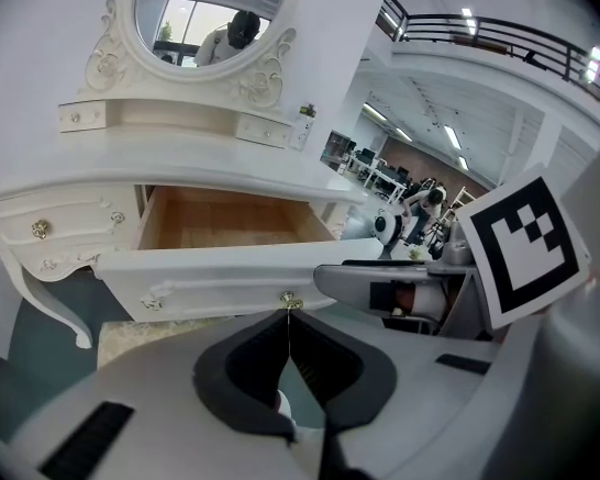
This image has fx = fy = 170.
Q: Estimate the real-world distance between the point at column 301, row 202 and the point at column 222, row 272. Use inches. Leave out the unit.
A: 11.0
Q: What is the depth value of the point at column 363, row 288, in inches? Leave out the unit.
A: 4.5
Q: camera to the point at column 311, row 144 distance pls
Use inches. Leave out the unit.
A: 26.4
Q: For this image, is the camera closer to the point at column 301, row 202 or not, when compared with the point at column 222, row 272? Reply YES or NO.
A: NO
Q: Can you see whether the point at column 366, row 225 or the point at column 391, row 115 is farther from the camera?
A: point at column 391, row 115
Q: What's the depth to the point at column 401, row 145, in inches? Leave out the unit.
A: 186.4
